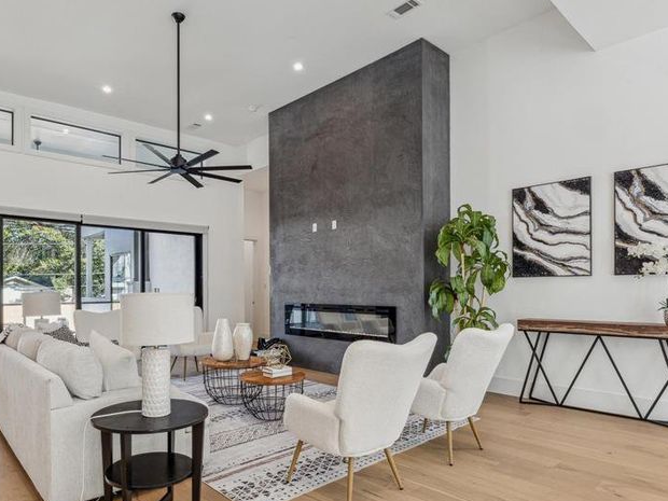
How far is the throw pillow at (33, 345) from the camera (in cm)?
307.8
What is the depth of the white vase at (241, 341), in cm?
439.8
